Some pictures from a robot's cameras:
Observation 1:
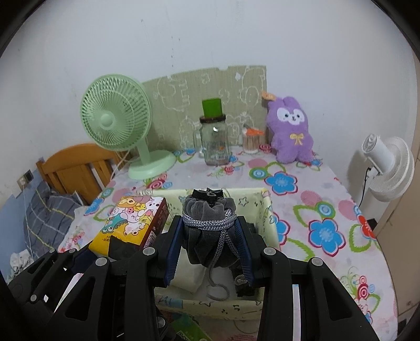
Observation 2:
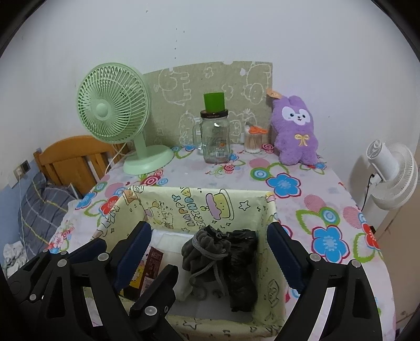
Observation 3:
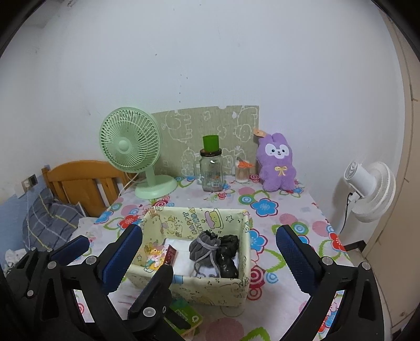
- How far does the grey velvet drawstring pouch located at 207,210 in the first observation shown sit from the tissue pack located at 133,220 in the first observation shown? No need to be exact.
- ~6 cm
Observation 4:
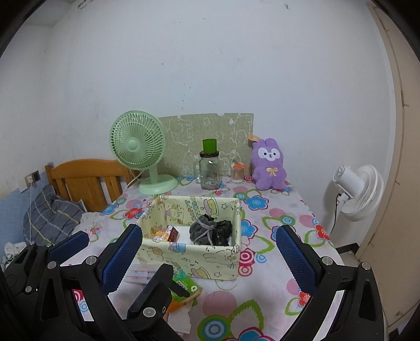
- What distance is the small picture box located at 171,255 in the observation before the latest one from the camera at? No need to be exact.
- ~26 cm
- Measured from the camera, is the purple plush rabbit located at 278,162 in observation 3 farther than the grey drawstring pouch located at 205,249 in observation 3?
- yes
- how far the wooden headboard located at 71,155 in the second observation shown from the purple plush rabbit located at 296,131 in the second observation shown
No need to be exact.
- ~99 cm
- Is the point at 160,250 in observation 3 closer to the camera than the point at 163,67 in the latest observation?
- yes
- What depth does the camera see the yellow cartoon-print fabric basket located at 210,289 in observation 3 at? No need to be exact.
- ~18 cm
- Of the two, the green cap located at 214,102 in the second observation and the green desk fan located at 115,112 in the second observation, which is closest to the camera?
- the green desk fan
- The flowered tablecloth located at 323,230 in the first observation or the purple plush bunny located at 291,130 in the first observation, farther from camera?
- the purple plush bunny
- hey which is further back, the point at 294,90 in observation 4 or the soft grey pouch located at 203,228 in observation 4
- the point at 294,90 in observation 4
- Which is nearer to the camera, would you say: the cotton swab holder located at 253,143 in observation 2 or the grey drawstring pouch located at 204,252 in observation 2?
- the grey drawstring pouch
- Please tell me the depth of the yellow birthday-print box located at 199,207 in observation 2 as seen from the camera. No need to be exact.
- ~21 cm
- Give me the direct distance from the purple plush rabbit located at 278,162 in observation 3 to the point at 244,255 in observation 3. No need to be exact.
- ~39 cm
